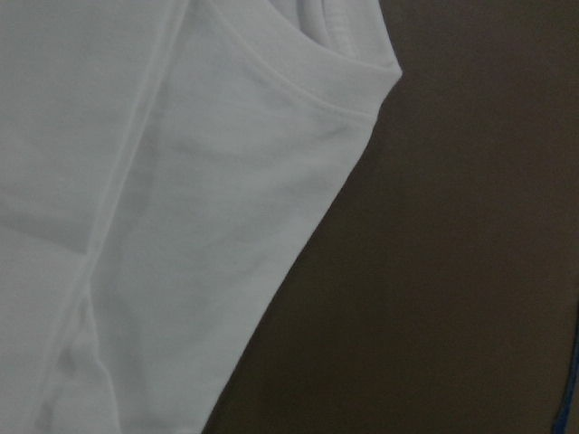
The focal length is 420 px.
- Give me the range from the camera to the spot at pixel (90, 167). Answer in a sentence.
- It's about 14.8 cm away.
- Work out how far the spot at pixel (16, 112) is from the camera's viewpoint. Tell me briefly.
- Estimated at 14.1 cm.
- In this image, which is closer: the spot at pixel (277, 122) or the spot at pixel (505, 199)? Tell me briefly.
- The spot at pixel (277, 122).
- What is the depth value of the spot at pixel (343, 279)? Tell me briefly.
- 17.9 cm or so.
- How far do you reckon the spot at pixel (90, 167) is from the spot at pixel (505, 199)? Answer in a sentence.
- That's roughly 18.7 cm.
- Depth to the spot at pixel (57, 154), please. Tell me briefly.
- Roughly 14.4 cm from the viewpoint.
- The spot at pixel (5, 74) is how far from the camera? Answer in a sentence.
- I'd say 14.1 cm.
